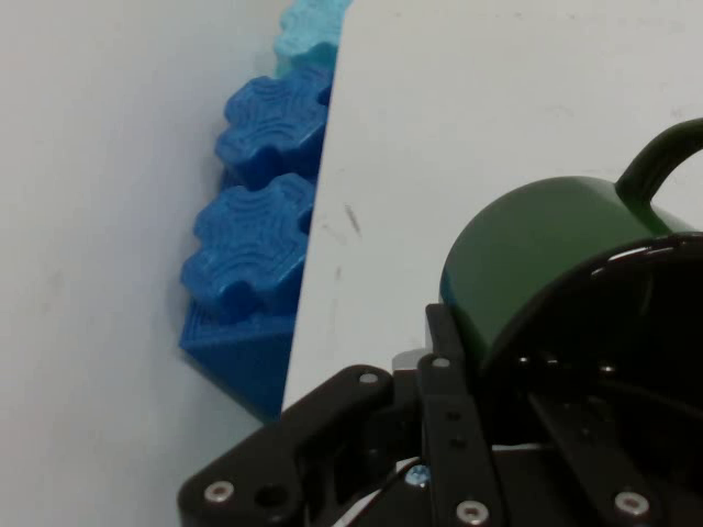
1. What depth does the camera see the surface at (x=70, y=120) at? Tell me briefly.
I'd estimate 50.2 cm.
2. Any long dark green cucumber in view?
No.
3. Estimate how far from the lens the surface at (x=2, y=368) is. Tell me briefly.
I'd estimate 41.1 cm.
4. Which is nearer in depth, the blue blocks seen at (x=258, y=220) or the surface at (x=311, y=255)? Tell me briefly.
That's the surface at (x=311, y=255).
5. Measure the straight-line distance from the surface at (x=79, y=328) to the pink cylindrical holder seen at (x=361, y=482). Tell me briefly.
There isn't a pink cylindrical holder in this view.
